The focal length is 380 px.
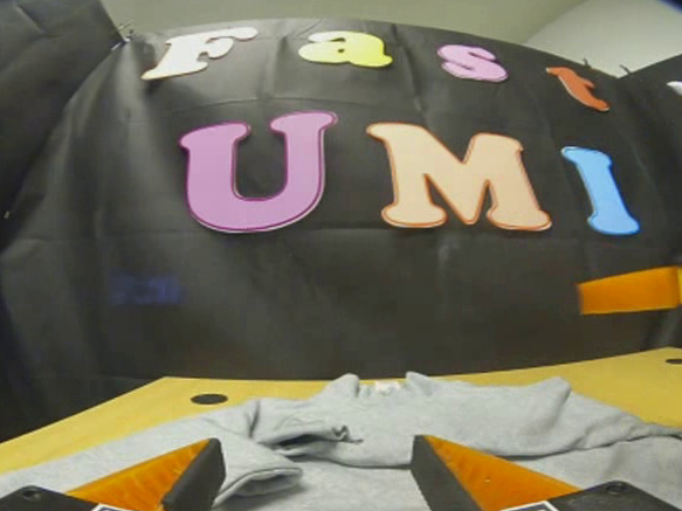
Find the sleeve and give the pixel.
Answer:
(263, 453)

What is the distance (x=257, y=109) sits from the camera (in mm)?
727

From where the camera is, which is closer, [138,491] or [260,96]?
[138,491]

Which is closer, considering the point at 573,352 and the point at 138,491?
the point at 138,491

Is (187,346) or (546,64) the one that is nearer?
(187,346)

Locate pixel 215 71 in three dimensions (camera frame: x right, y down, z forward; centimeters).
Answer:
(-27.9, -49.8, 74.3)

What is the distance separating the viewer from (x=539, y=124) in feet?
2.54

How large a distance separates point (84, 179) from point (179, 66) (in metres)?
0.39

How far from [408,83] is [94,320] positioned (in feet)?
2.94

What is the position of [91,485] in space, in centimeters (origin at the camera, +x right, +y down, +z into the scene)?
(-7.8, 7.8, 7.5)

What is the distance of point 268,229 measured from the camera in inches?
26.59

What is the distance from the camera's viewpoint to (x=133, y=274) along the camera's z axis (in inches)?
24.69

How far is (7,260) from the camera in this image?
22.75 inches

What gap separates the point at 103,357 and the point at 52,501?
2.195ft

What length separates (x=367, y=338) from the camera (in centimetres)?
66.9

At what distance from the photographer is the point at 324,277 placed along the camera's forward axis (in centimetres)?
67.7

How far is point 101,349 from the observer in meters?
0.59

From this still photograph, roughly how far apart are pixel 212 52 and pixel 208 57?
1.13 inches
